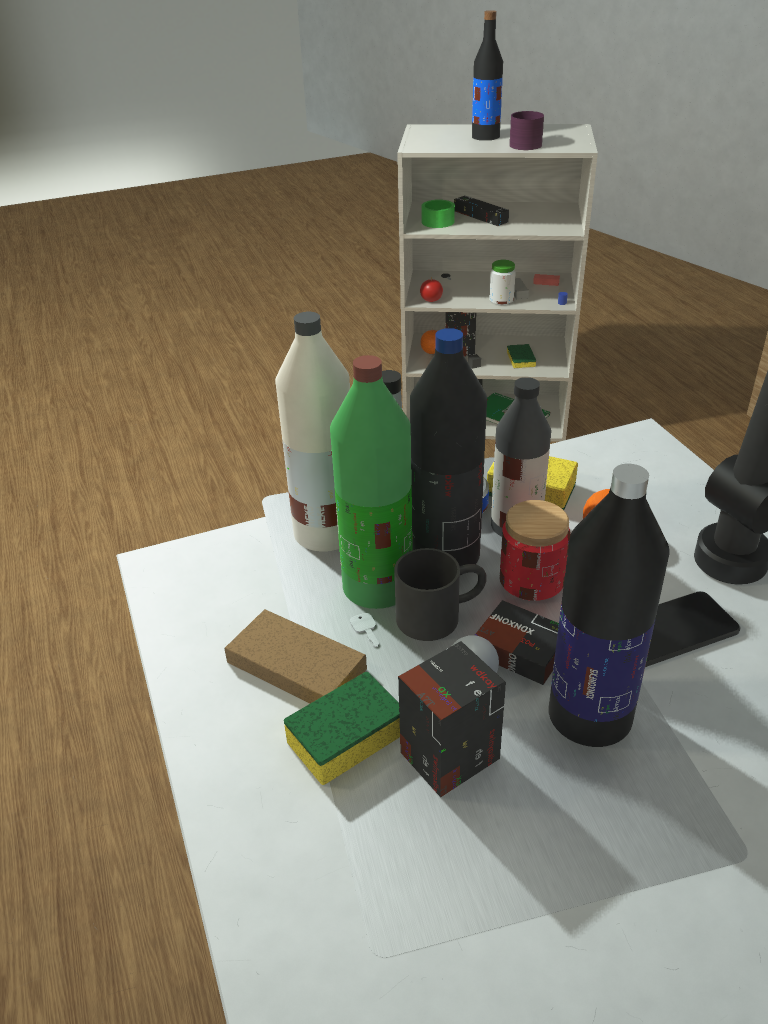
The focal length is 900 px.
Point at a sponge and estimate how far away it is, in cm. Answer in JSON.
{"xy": [343, 727], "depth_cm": 89.7}
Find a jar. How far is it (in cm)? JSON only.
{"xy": [534, 550], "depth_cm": 103.4}
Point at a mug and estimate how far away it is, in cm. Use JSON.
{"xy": [434, 605], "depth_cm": 100.6}
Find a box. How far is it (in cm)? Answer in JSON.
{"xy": [522, 640], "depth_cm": 99.5}
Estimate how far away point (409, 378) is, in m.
2.877
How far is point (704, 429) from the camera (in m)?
2.860
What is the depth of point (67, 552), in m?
2.471
